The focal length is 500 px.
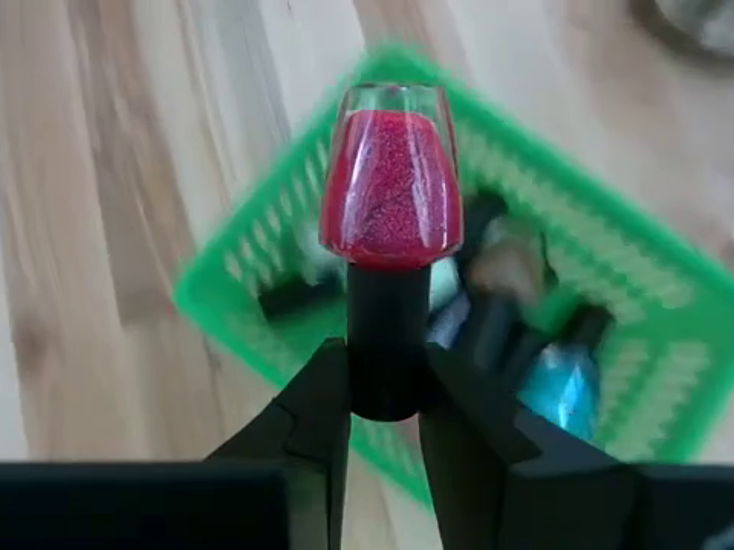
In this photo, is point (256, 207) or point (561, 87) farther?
point (561, 87)

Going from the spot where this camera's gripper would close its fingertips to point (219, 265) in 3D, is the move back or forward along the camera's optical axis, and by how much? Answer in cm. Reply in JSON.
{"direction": "forward", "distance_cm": 4.4}

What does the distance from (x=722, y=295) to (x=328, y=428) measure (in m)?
0.156

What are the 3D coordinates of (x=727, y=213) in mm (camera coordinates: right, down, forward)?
(159, -27, 229)

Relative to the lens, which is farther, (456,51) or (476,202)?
(456,51)

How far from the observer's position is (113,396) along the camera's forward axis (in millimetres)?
190

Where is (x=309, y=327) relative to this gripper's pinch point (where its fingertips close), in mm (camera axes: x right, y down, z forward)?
(-26, 2, 88)

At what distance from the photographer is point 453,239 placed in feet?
0.295

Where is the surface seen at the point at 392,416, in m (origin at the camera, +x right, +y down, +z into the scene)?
(0.005, 0.027, 0.095)

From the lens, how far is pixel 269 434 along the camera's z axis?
6.4cm

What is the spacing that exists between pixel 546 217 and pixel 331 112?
89 millimetres

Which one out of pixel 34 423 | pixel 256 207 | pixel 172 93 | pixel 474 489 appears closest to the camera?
pixel 474 489

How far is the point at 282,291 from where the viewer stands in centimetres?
17.9

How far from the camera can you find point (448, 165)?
89 millimetres

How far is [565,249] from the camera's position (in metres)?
0.195

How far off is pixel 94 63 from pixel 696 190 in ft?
0.910

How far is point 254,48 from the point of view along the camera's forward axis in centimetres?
22.4

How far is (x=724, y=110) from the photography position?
0.238 m

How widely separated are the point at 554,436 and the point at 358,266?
4.2 cm

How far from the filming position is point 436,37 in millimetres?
233

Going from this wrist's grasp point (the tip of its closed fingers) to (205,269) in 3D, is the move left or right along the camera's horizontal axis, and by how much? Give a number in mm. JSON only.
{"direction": "left", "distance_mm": 53}

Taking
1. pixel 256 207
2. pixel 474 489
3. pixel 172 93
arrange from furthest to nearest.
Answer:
pixel 172 93, pixel 256 207, pixel 474 489

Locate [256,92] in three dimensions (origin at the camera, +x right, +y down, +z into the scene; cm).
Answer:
(-5.0, -8.2, 22.0)

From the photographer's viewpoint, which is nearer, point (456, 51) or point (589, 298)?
point (589, 298)

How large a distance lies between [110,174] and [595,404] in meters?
0.213

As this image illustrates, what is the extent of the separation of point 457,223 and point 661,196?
7.09 inches

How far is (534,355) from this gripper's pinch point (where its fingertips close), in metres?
0.090
